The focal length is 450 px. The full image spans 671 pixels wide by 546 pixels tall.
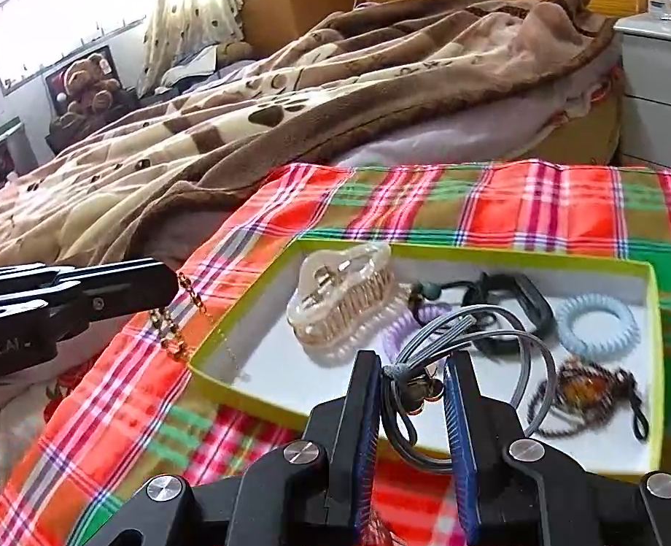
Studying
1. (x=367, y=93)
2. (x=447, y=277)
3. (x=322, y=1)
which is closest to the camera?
(x=447, y=277)

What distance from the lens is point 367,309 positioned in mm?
318

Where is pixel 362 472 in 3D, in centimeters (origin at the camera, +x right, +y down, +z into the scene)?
(0.4, 3.6, 7.5)

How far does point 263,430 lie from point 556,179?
341 millimetres

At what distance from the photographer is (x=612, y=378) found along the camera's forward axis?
0.687 ft

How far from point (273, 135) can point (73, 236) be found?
0.446 m

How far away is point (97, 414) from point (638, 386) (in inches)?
15.10

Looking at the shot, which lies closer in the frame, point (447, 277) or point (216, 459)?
point (216, 459)

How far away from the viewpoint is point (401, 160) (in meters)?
0.645

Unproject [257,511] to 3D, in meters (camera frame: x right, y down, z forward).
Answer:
(-0.013, 0.037, 0.063)

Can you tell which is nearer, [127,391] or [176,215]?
[127,391]

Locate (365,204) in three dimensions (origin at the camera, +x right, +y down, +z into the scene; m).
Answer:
(0.030, -0.069, 0.455)

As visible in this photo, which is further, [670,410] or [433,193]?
[433,193]

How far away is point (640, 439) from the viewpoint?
0.173 m

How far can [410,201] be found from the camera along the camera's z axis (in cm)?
42.2

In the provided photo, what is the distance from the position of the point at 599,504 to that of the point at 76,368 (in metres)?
0.655

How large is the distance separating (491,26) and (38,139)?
2439mm

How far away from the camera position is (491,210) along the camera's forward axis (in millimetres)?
372

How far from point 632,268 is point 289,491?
0.263m

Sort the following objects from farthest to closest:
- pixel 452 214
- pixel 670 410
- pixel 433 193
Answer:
pixel 433 193 → pixel 452 214 → pixel 670 410

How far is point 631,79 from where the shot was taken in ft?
2.337

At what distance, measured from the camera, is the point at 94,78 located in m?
1.983

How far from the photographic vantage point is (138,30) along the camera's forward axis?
2.123m
